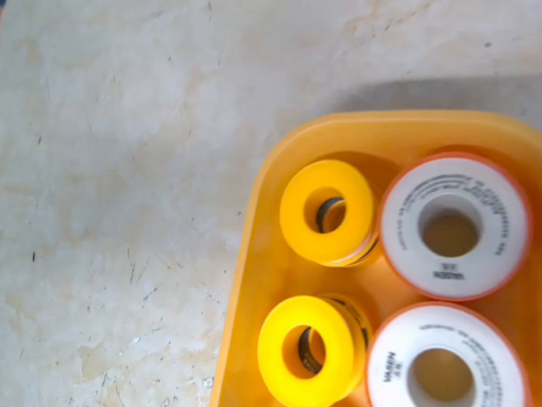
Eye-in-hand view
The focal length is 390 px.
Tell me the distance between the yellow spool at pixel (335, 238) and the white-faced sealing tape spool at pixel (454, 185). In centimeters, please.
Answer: 6.6 centimeters.
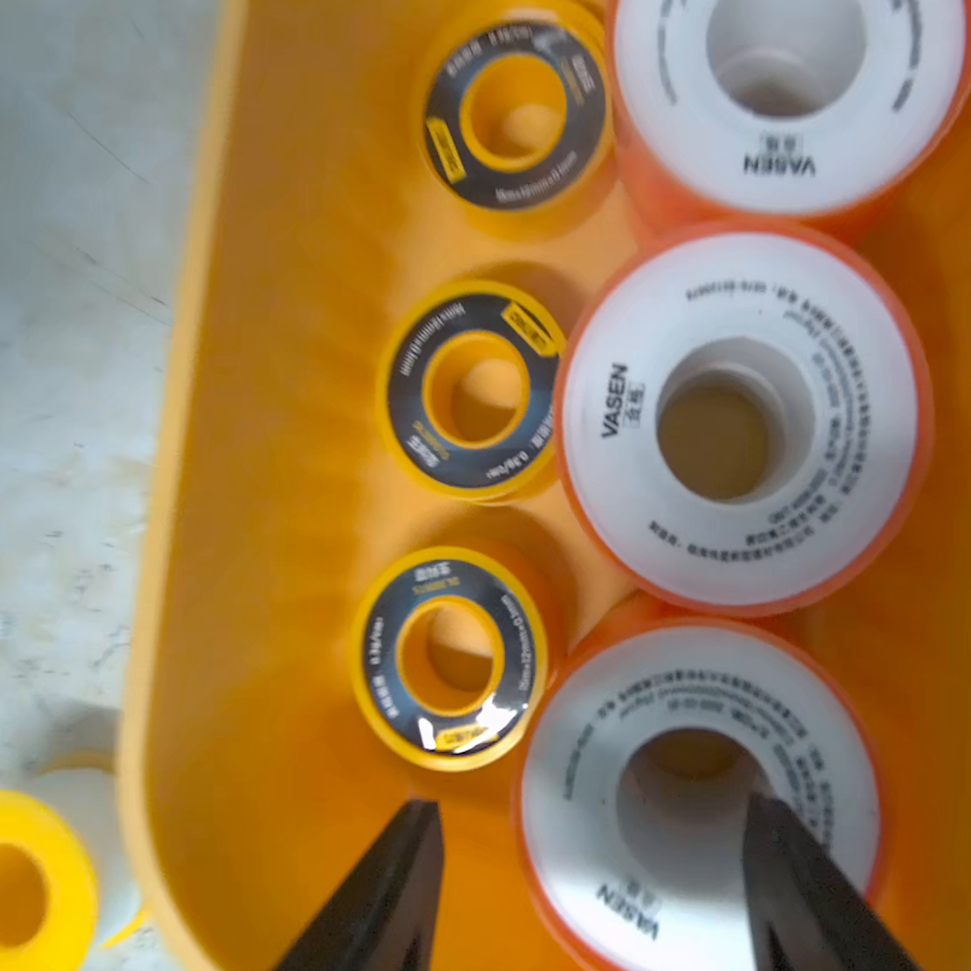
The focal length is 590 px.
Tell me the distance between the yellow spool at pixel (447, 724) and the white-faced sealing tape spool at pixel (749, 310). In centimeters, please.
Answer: 11.3 centimeters.
